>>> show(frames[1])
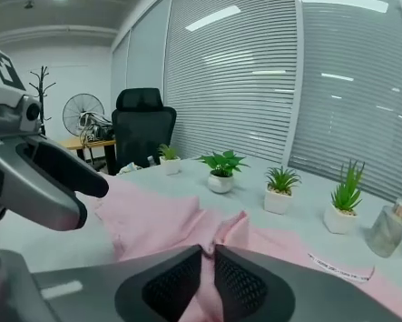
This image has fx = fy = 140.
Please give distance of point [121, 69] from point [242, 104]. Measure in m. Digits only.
2.403
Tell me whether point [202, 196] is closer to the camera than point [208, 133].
Yes
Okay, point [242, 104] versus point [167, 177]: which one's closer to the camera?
point [167, 177]
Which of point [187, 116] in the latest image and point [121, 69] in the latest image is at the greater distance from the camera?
point [121, 69] in the latest image
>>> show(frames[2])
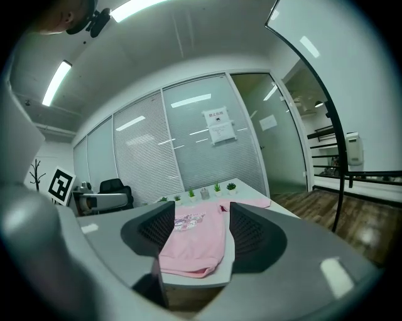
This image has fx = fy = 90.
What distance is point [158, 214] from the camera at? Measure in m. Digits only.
0.063
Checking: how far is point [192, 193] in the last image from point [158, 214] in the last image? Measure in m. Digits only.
0.764
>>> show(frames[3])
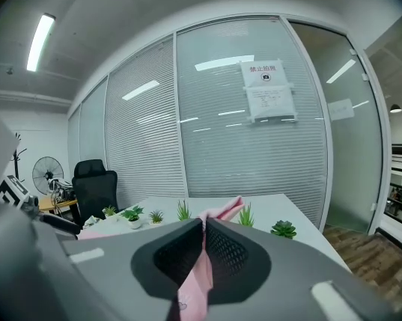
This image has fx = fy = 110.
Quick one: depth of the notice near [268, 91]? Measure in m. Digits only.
0.636
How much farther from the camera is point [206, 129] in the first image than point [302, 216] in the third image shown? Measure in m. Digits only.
0.611
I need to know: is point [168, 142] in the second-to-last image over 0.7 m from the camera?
Yes
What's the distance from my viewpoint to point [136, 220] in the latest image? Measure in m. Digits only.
0.438
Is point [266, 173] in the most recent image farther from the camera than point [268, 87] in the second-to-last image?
No
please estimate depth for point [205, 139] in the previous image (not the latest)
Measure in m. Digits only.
1.238
